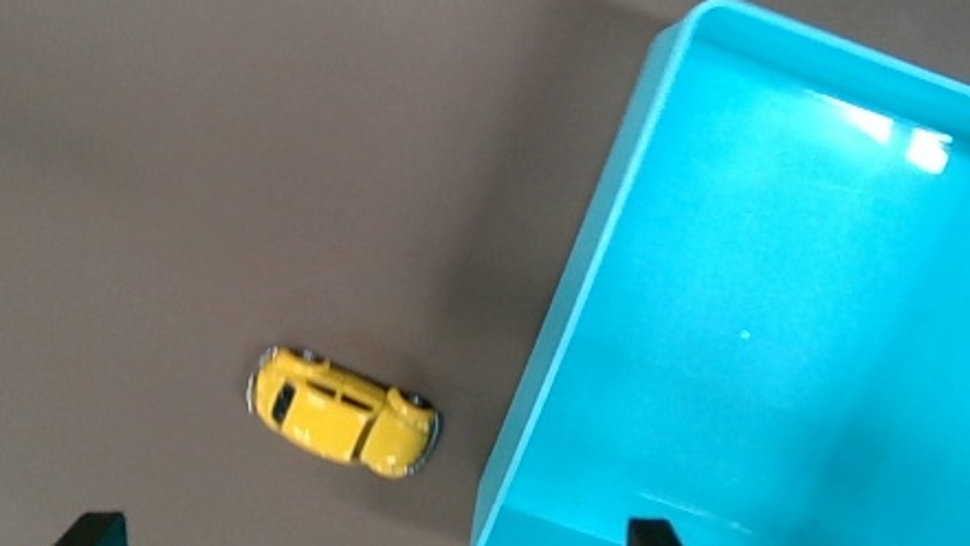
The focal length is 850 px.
1. Determine if the yellow beetle car sits right or left of the turquoise bin at (839, 322) in the picture.
Options: left | right
left
2. Looking at the gripper camera image, is the yellow beetle car wider than 0.032 metres?
Options: Yes | No
Yes
3. Take the yellow beetle car as the reference point: in the frame, is the turquoise bin at (839, 322) up or down from it?
Options: up | down
up
